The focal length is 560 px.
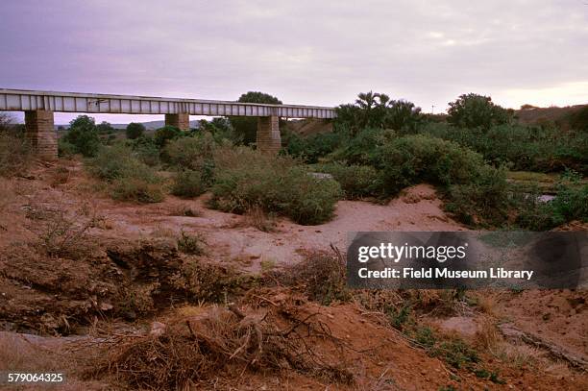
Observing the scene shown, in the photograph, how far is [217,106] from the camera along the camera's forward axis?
124 feet

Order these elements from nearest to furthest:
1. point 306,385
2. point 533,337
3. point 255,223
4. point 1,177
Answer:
point 306,385 < point 533,337 < point 255,223 < point 1,177

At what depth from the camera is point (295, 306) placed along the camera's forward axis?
5.11 metres

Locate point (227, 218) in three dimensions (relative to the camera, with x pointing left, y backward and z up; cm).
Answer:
(158, -1320, -55)

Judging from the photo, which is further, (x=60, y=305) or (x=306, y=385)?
(x=60, y=305)

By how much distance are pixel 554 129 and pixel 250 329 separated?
3250 cm

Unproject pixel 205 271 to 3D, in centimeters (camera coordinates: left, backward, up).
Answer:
(135, -847, -115)

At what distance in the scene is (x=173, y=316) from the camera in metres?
6.73

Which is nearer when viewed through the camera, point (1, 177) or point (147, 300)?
point (147, 300)

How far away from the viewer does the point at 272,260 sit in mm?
9344

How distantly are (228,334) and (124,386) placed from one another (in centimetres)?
86

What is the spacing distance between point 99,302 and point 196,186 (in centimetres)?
925

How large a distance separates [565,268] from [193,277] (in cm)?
555

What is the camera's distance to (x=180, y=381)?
3.89m

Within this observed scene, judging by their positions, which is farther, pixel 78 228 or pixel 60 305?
pixel 78 228

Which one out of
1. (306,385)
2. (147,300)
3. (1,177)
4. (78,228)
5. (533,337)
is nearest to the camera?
(306,385)

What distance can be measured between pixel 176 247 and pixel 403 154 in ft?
29.9

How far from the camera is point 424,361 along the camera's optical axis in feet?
16.2

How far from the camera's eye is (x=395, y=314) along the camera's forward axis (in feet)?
21.1

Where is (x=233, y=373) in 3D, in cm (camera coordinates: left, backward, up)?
(44, -407, -130)

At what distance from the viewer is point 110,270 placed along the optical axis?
819cm

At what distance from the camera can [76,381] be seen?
3.84 meters

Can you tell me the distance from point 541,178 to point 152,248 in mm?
19093
